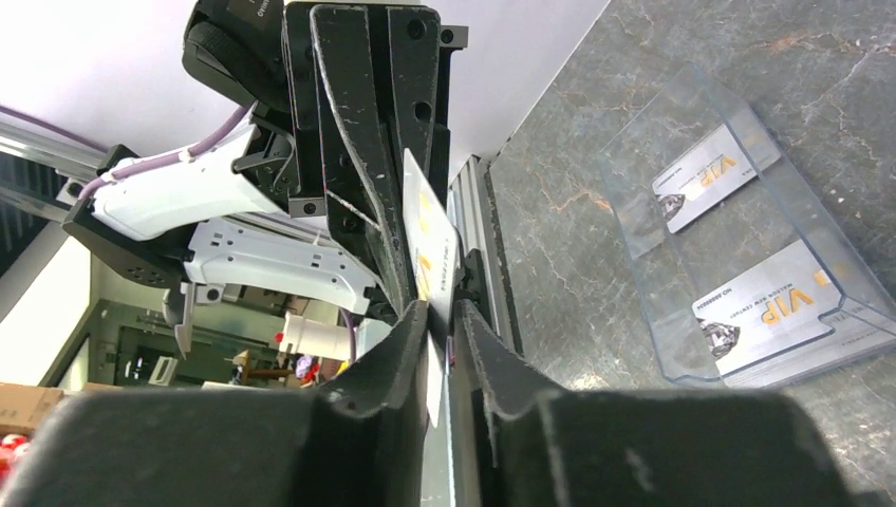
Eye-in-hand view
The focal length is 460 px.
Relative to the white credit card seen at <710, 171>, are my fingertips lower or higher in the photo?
lower
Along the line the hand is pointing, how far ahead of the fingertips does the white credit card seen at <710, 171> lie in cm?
18.2 cm
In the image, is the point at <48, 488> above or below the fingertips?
below
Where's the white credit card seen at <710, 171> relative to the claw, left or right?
right
